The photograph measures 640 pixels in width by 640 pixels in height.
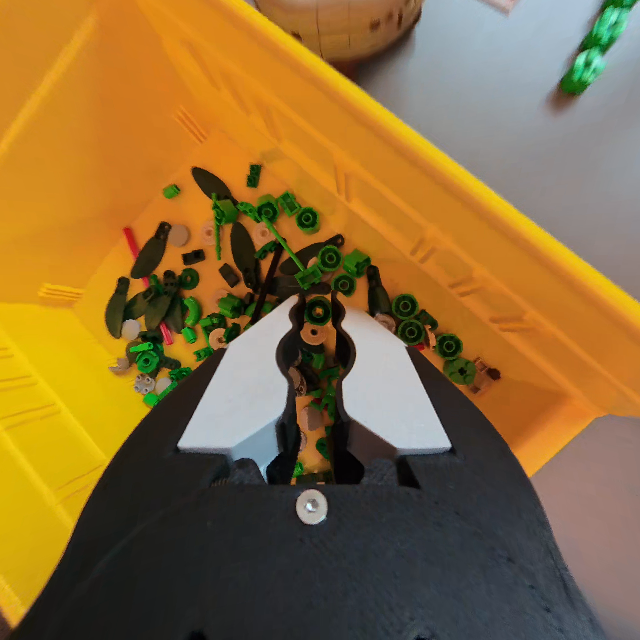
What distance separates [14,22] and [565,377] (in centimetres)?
27.1

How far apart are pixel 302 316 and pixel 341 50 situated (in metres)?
0.148

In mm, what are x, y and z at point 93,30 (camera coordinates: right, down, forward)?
(-106, -136, 126)

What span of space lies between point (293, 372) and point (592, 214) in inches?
8.06

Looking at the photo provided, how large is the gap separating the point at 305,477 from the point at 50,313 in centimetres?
21.9

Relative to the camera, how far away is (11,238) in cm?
15.8

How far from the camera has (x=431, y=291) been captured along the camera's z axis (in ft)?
0.470

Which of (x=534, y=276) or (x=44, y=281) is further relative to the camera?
(x=44, y=281)

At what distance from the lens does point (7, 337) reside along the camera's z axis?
16.4cm

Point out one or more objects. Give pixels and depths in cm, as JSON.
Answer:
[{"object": "yellow bin", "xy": [398, 145], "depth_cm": 8.1}, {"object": "green round brick", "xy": [318, 310], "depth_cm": 14.9}]

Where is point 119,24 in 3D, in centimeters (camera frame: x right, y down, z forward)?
(-9.8, -14.4, 13.1)

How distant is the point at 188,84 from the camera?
0.538ft

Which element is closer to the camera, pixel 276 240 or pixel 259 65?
pixel 259 65

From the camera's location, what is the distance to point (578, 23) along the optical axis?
0.533 ft

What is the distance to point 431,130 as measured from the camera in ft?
0.577

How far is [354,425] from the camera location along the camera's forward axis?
6.9cm

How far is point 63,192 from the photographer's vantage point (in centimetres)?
16.1

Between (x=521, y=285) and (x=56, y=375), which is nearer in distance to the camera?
(x=521, y=285)
